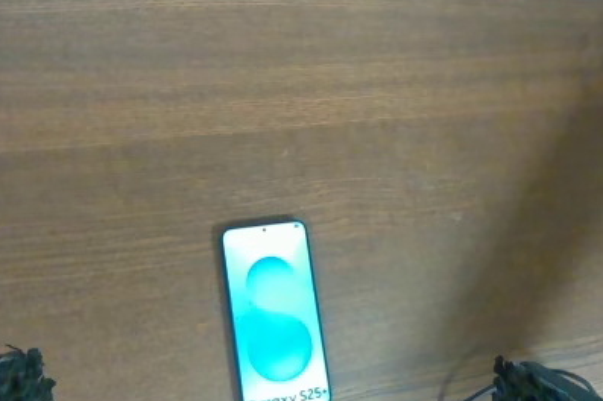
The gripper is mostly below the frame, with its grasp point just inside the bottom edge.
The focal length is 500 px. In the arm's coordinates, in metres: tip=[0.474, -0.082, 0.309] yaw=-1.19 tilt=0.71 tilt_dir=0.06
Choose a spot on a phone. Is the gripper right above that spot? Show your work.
Phone: pixel (278, 344)
Spot straight below the gripper: (176, 332)
Error right in the picture ~ 0.083 m
Error up in the picture ~ -0.008 m
Picture right, in the arm's axes = (cos(yaw), sin(yaw)) = (cos(-1.19), sin(-1.19)) = (0.372, -0.928)
Picture up, in the arm's axes = (-sin(yaw), cos(yaw)) = (0.928, 0.372)
Move = error right * picture right + error up * picture up = 0.083 * (0.372, -0.928) + (-0.008) * (0.928, 0.372) = (0.023, -0.080) m
Goal = tip + move = (0.474, -0.082) + (0.023, -0.080) = (0.497, -0.162) m
Distance to move = sqrt(0.023**2 + (-0.080)**2) = 0.083 m
Lined up (within 0.02 m)? 0.083 >= 0.02, so no
